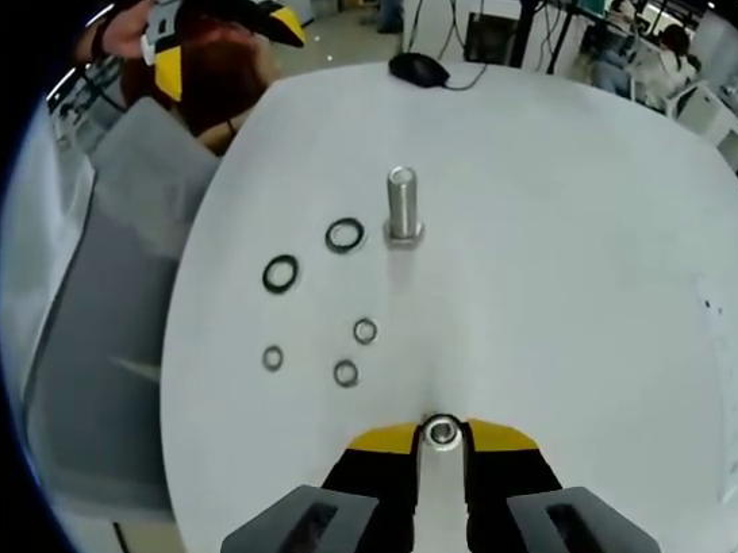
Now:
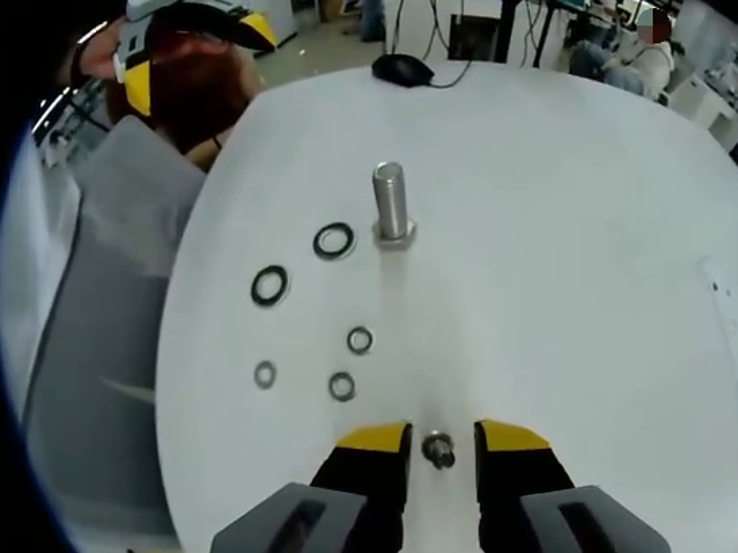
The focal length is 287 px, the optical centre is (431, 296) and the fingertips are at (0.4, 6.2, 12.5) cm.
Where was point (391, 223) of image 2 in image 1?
[401, 224]
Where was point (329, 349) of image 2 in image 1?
[335, 337]
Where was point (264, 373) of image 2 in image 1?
[272, 357]
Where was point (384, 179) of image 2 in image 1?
[398, 183]
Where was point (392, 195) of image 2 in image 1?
[405, 199]
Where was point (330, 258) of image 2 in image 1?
[340, 252]
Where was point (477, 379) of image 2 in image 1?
[474, 375]
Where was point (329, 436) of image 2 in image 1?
[332, 419]
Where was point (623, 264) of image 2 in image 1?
[619, 275]
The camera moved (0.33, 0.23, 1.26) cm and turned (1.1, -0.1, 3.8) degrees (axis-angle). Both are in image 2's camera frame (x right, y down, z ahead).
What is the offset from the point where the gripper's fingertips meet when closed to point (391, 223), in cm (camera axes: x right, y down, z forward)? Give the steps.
Same point in image 1: (401, 224)
Lens distortion: small
Without the rotation = (401, 224) rotated by (-1.1, 0.1, -3.8) degrees = (397, 232)
Disparity in y = 232 - 223 = 9 px, too small to triangulate
Estimated depth ≈ 19.2 cm
Right of the camera = (x - centre x) · depth / focal length = (391 - 431) · 19.2 / 287 = -2.7 cm
Down from the camera = (y - centre y) · depth / focal length = (223 - 296) · 19.2 / 287 = -4.9 cm
From the fingertips = (right, down, depth) - fingertips = (-2.7, -4.9, 19.2) - (0.4, 6.2, 12.5) = (-3.1, -11.1, 6.7) cm
Would the fingertips close on that exact spot? no
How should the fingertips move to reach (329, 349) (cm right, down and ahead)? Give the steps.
Same point in image 1: (335, 337)
Lens distortion: small
Without the rotation = (335, 337) rotated by (-1.1, 0.1, -3.8) degrees = (338, 349)
Disparity in x = 338 - 329 = 9 px, too small to triangulate
Estimated depth ≈ 18.2 cm
Right of the camera ≈ -6.8 cm
Down from the camera ≈ 3.5 cm
From the fingertips = (right, down, depth) - fingertips = (-6.8, 3.5, 18.2) - (0.4, 6.2, 12.5) = (-7.2, -2.7, 5.7) cm
Would the fingertips close on that exact spot? no
